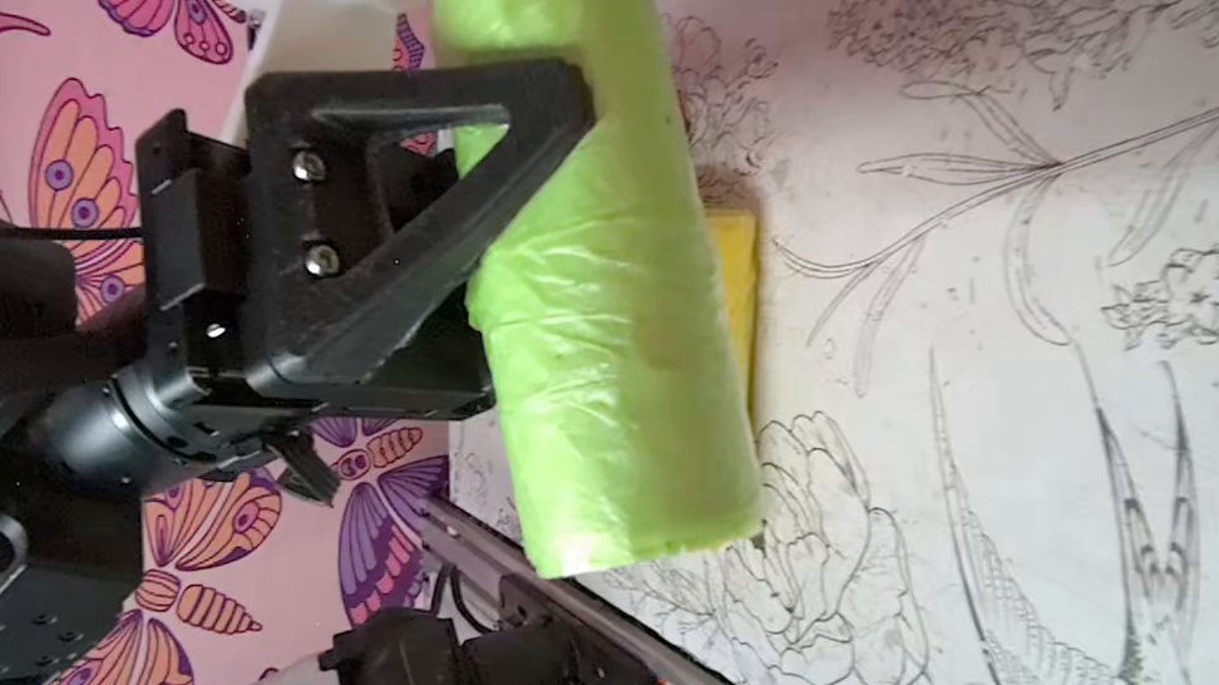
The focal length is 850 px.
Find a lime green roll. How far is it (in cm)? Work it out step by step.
Location: (598, 310)
Endpoints: (491, 248), (701, 207)
Span in the image = sqrt((701 - 491)^2 + (248 - 207)^2) = 214 px
True span ≈ 4.5 cm
Depth = focal length * true span / span in the image = 850 * 4.5 / 214 = 17.9 cm
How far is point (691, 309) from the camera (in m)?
0.173
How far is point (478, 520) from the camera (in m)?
0.721
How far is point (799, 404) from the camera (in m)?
0.364
